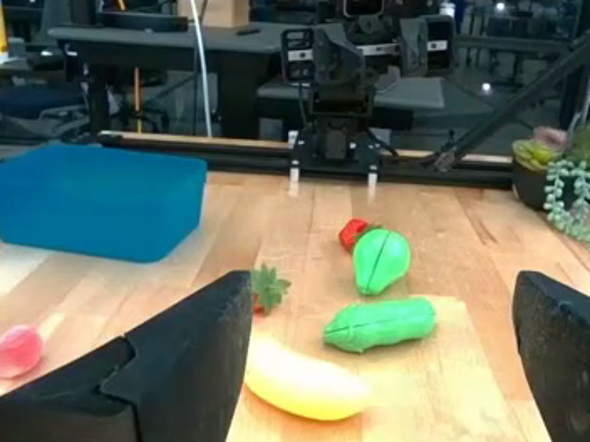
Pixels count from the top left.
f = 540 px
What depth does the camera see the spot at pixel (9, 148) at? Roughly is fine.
351 cm.

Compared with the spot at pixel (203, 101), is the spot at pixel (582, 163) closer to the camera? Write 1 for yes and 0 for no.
1

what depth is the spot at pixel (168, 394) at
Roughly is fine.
7 cm.

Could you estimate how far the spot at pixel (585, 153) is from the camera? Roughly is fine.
63 cm.

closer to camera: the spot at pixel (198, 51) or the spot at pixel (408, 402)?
The spot at pixel (408, 402).

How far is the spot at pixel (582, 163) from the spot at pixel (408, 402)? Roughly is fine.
43 cm.

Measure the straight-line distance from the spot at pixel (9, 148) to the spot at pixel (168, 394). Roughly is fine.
389 cm.

